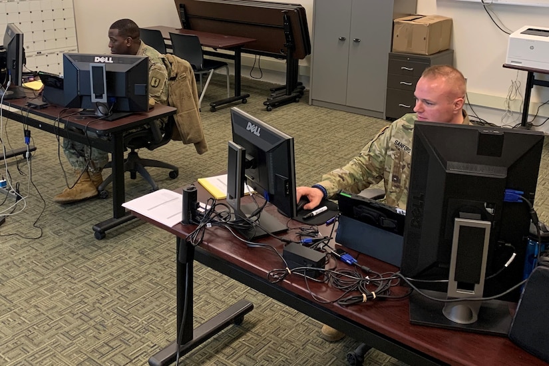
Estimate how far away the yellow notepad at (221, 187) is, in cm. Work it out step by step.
Opposite edges: (197, 180), (255, 192)
True span: about 23.4 cm
Apparent span = sqrt((255 - 197)^2 + (192 - 180)^2) = 59 px
Focal length: about 570 px
Depth = focal length * true span / apparent span = 570 * 23.4 / 59 = 226.1 cm
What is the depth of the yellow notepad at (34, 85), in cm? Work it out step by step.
Opposite edges: (22, 86), (42, 83)
True span: about 13.7 cm
Apparent span = sqrt((42 - 22)^2 + (86 - 83)^2) = 20 px
Depth = focal length * true span / apparent span = 570 * 13.7 / 20 = 390.4 cm
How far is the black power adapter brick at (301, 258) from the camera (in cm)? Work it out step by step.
Opposite edges: (282, 251), (324, 267)
True span: about 13.6 cm
Apparent span = sqrt((324 - 282)^2 + (267 - 251)^2) = 45 px
Depth = focal length * true span / apparent span = 570 * 13.6 / 45 = 172.3 cm
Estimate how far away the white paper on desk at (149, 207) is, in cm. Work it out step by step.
Opposite edges: (129, 200), (181, 222)
True span: about 20.8 cm
Apparent span = sqrt((181 - 129)^2 + (222 - 200)^2) = 56 px
Depth = focal length * true span / apparent span = 570 * 20.8 / 56 = 211.7 cm
